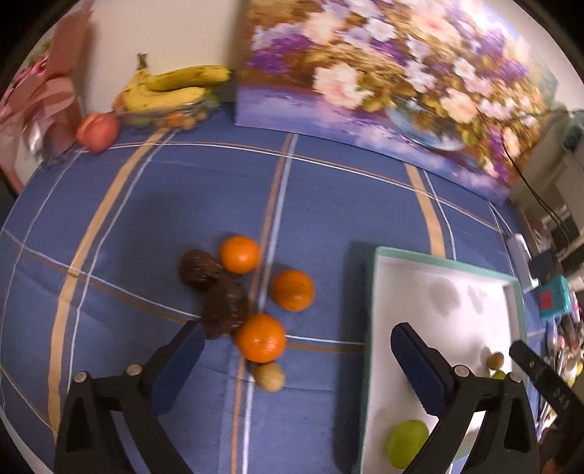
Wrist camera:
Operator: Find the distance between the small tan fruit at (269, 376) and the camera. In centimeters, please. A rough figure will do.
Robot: 15cm.
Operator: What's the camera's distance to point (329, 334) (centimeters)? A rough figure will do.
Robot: 19cm.
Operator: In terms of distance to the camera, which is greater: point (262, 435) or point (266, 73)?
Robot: Point (266, 73).
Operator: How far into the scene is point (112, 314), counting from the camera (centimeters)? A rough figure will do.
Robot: 16cm.
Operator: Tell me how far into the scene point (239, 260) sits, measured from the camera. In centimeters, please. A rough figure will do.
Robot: 19cm.
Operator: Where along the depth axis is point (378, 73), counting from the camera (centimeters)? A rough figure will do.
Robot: 23cm.
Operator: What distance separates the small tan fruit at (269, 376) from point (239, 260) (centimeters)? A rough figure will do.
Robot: 10cm.
